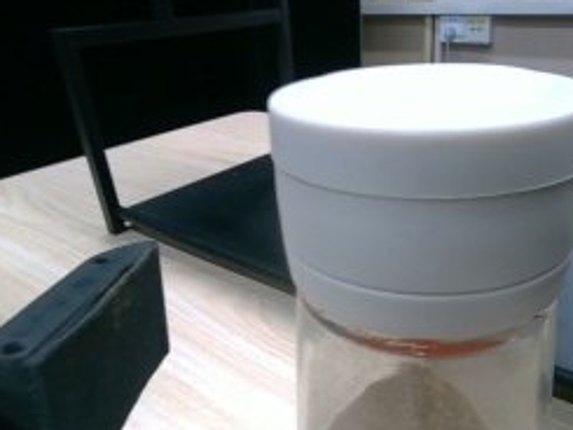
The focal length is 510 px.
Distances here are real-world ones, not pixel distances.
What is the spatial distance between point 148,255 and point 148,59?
4.539ft

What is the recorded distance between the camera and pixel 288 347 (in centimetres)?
23.4

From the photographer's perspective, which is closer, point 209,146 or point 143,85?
point 209,146

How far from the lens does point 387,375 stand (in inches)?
3.43

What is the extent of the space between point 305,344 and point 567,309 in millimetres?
196

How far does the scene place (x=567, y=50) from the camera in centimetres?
140.6

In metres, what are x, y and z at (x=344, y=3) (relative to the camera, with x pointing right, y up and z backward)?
(0.169, 0.602, -1.451)

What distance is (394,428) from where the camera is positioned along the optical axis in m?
0.091

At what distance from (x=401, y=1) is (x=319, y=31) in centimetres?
43.3

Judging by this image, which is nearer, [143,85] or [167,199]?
[167,199]

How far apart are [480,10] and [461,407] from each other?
167.4 centimetres

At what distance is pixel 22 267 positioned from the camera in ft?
1.085

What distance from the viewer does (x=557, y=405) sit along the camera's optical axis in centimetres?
18.6

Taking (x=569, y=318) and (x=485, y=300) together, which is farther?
(x=569, y=318)

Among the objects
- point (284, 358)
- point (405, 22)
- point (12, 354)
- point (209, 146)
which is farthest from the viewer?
point (405, 22)

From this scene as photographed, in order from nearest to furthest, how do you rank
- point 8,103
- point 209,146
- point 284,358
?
point 284,358 < point 209,146 < point 8,103

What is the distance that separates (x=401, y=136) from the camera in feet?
0.216

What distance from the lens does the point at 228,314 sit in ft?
0.865

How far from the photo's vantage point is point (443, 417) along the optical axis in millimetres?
87

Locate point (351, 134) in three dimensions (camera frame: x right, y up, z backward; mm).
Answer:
(9, 11, -69)

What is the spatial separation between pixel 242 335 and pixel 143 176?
0.267 meters

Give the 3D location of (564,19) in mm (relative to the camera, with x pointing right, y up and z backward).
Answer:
(794, 559, -1389)

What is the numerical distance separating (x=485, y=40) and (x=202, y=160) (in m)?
1.365
